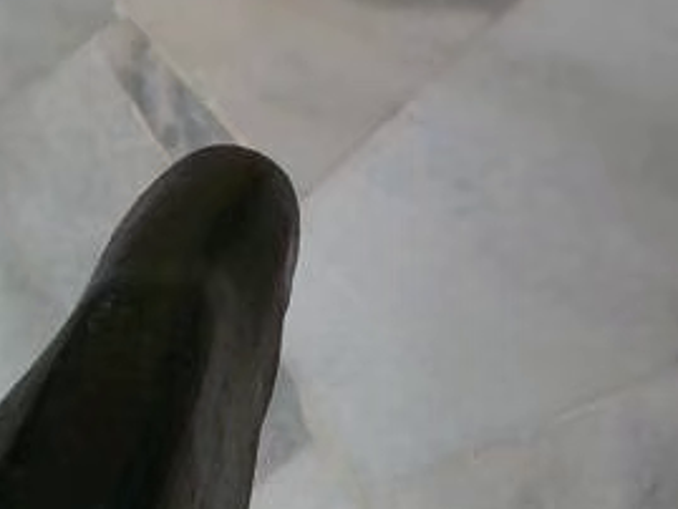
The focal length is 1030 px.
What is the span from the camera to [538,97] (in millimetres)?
707

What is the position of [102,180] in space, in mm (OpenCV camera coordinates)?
(-166, -53, 739)

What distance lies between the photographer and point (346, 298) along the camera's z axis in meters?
0.70

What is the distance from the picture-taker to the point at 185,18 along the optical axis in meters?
0.75

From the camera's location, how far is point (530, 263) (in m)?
0.68

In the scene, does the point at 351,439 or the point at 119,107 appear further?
the point at 119,107

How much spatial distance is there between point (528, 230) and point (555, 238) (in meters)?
0.02

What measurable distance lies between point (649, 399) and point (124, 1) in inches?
18.48

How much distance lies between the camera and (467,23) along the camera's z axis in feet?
2.37

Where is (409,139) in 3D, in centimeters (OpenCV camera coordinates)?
(5.0, -8.0, 71.3)

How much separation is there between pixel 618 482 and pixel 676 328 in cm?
10.7

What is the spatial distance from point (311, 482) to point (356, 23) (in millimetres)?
321

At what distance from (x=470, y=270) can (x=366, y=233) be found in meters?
0.08

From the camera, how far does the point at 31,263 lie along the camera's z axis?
736mm

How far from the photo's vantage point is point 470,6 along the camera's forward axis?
72.6 centimetres

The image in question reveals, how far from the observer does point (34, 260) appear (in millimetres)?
737

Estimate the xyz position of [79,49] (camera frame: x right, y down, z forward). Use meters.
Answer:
(-0.189, -0.151, 0.760)

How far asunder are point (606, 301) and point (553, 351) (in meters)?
0.05

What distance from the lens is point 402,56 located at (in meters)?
0.72
